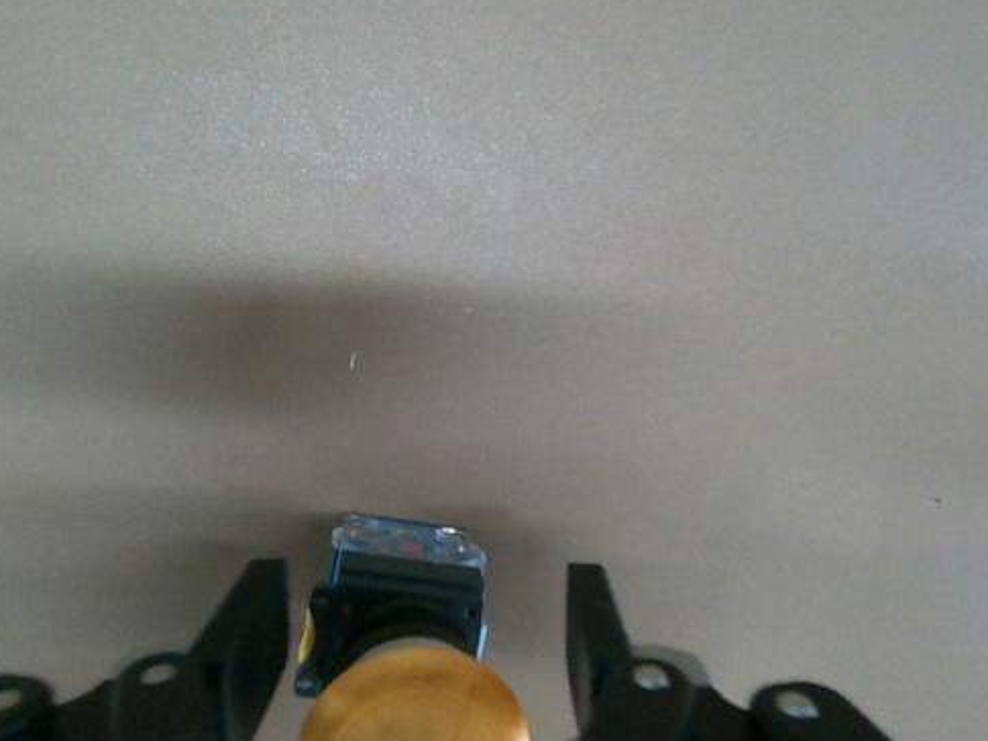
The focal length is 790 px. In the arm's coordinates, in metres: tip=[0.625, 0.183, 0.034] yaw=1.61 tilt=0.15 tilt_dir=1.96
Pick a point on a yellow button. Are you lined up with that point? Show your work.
Yellow button: pixel (412, 723)
Spot straight below the gripper: (432, 605)
Gap right in the image ≈ -0.006 m
Gap up in the image ≈ -0.004 m
Image right, in the arm's axes = (cos(yaw), sin(yaw)) = (cos(1.61), sin(1.61)) = (-0.039, 0.999)
Image up, in the arm's axes = (-sin(yaw), cos(yaw)) = (-0.999, -0.039)
Move = gap right × image right + gap up × image up = -0.006 × (-0.039, 0.999) + (-0.004) × (-0.999, -0.039) = (0.004, -0.006) m
Target = tip + move = (0.625, 0.183) + (0.004, -0.006) = (0.629, 0.177) m
Length of the move = √(0.004² + (-0.006)²) = 0.007 m
Lined up (within 0.02 m)? 0.007 < 0.02, so yes
